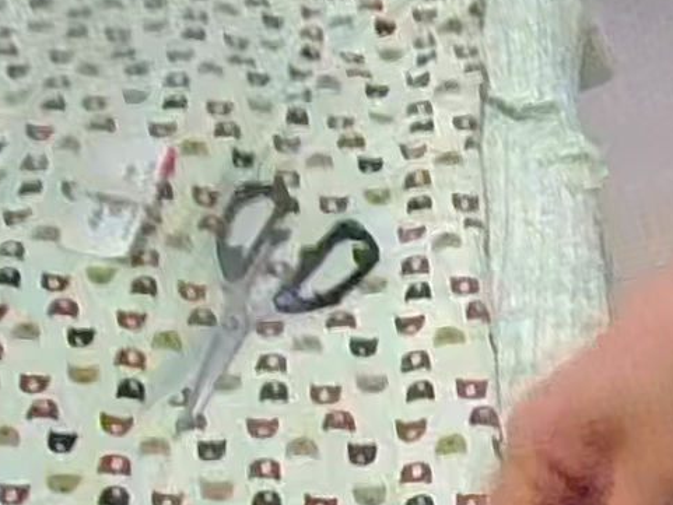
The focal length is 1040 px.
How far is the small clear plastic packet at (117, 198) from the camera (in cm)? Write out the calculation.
Opposite edges: (117, 135), (117, 260)
Physical size ≈ 8.2 cm
Size in the image = 260 - 135 = 125 px
Depth = focal length * physical size / size in the image = 1040 * 8.2 / 125 = 68.2 cm
